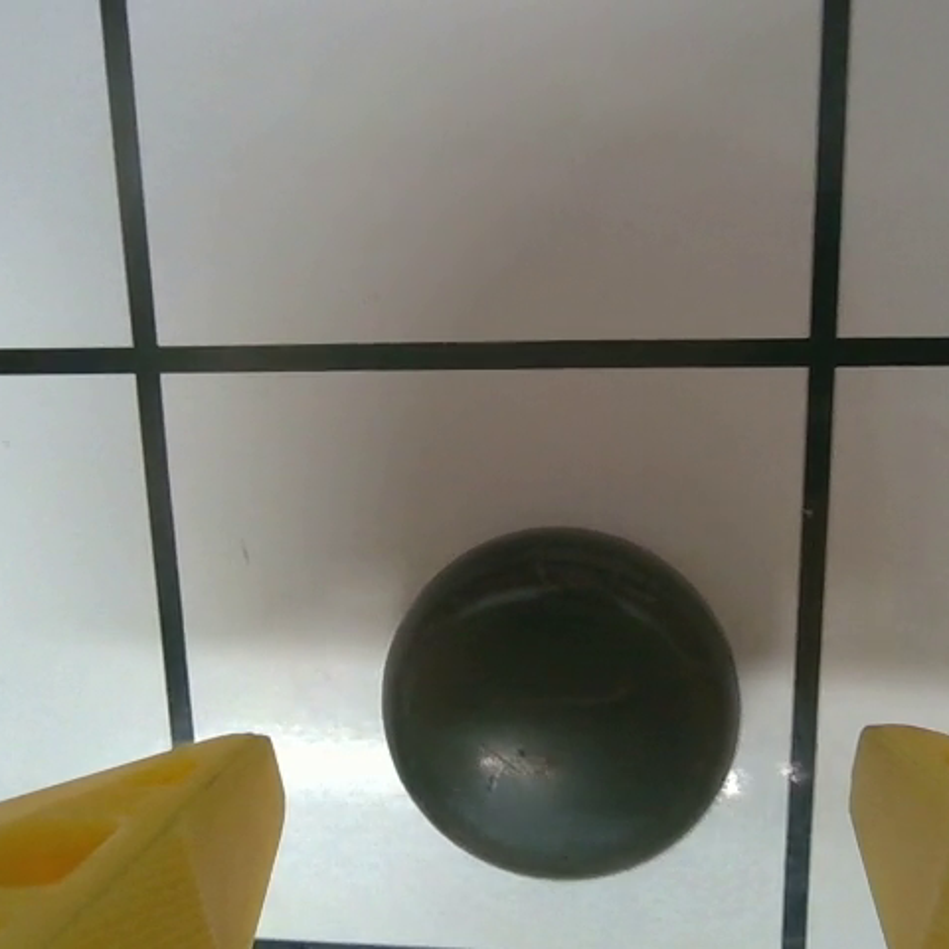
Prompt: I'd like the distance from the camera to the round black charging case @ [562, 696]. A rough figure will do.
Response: ~0.10 metres.

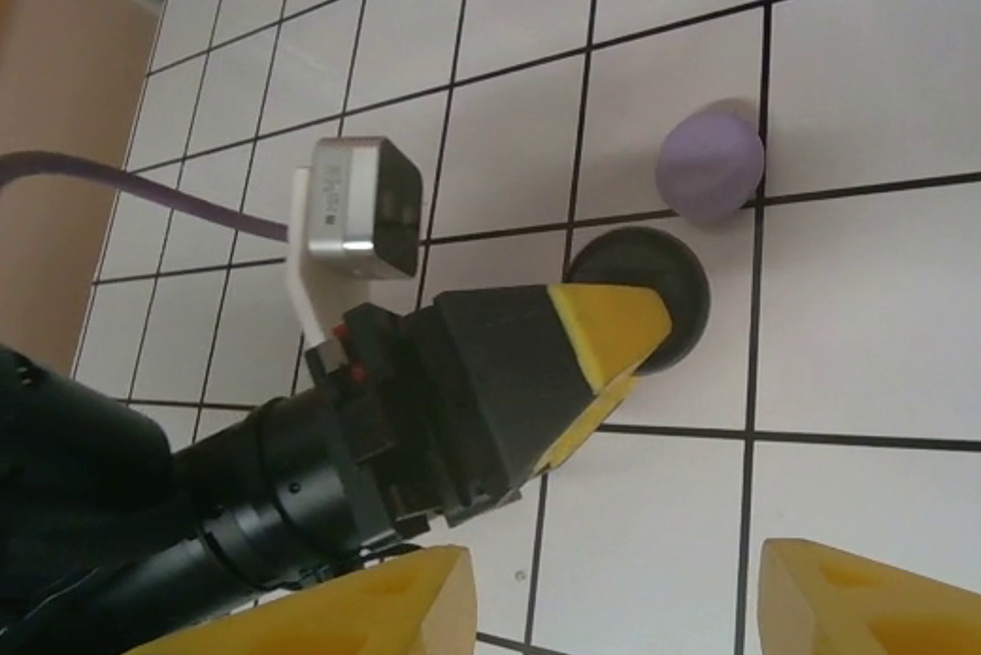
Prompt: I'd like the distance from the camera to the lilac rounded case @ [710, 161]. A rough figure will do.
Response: ~0.32 metres.

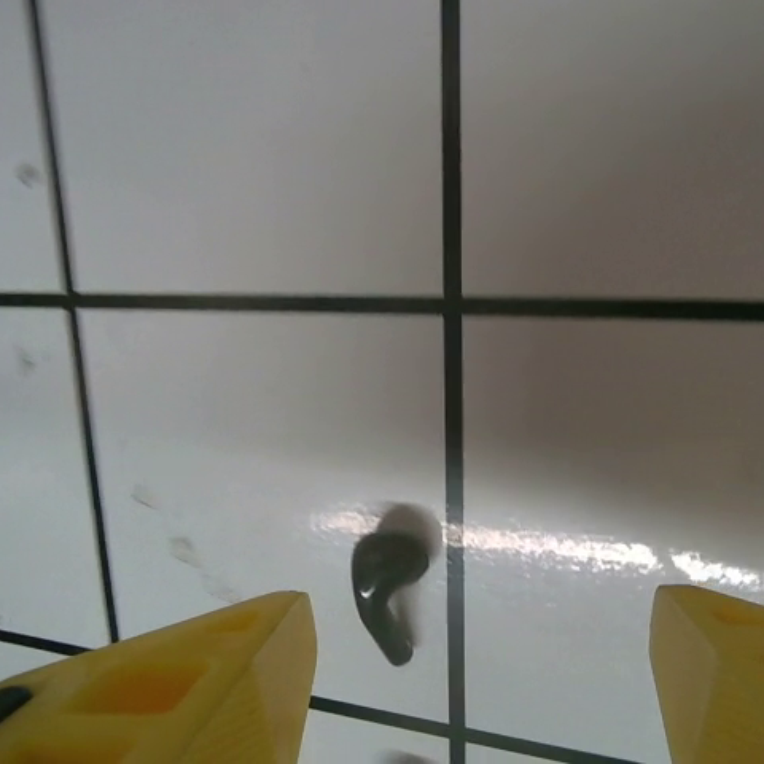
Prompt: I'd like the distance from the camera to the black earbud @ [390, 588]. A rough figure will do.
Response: ~0.14 metres.

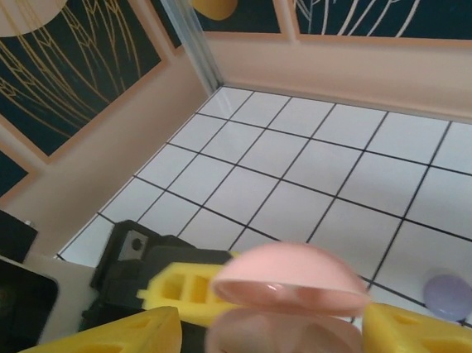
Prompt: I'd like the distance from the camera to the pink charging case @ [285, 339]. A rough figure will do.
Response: ~0.09 metres.

